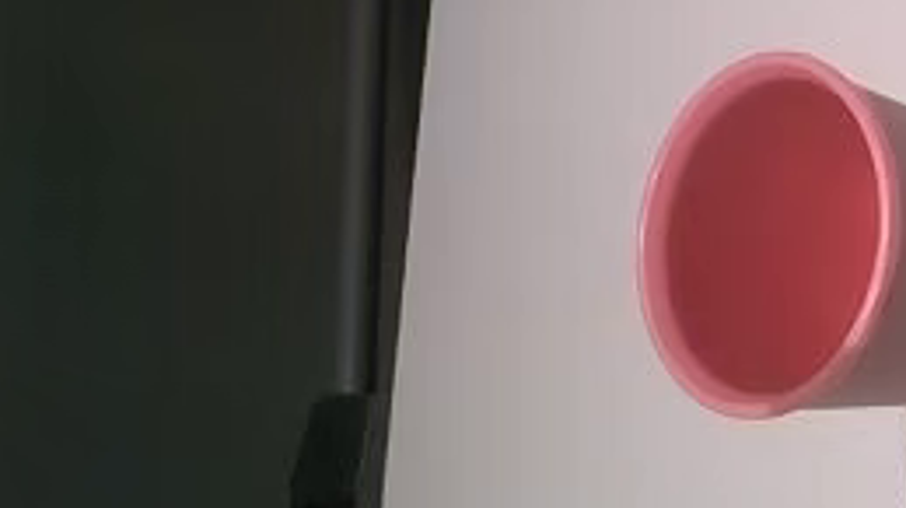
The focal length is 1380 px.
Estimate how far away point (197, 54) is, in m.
1.007
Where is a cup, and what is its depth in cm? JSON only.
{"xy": [848, 250], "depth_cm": 29.7}
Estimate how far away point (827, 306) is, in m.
0.289
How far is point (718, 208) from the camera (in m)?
0.280
